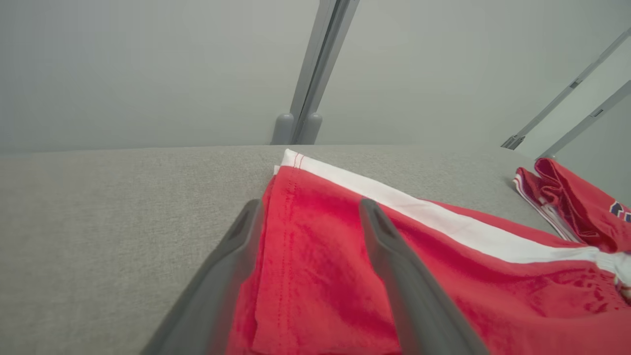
What's the as-the-crow-flies distance from point 454,99 to point 222,41, in centimetres? Roughly is fine.
60 cm

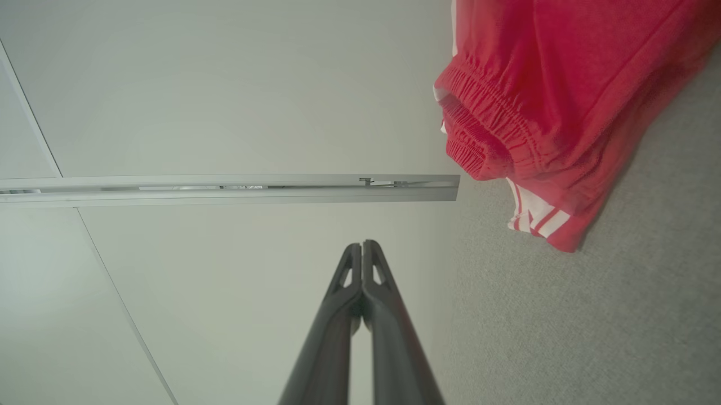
What's the as-the-crow-flies distance from point 244,279 to point 245,220, in centimetres? Roughly is fine.
19 cm

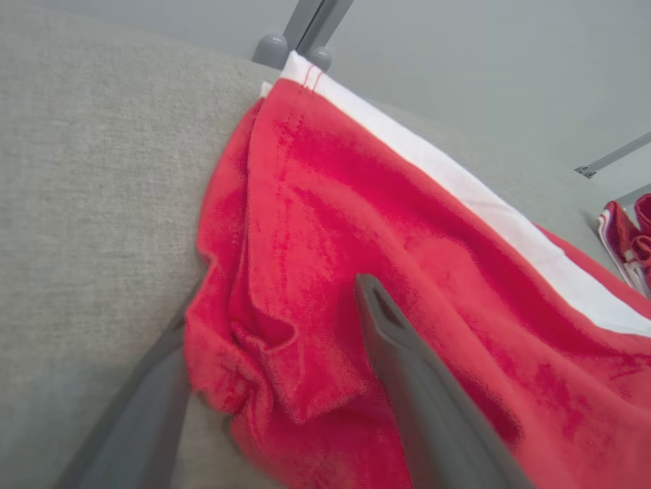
What's the as-the-crow-flies distance from point 461,265 to point 388,181, in centimetres? Roughly is fine.
5 cm

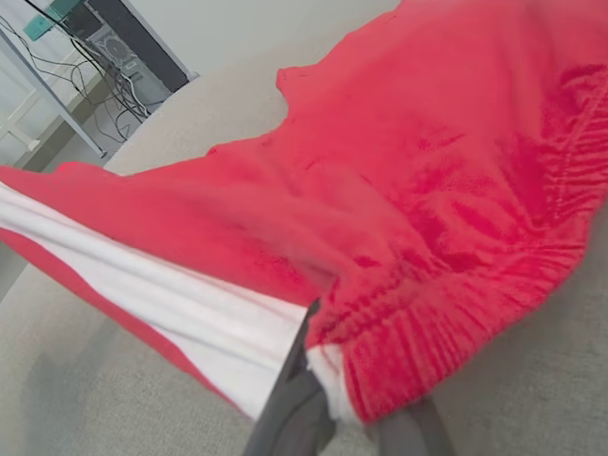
What's the as-the-crow-flies distance from point 208,53 to point 519,113, in centimetres? Roughly is fine.
100 cm

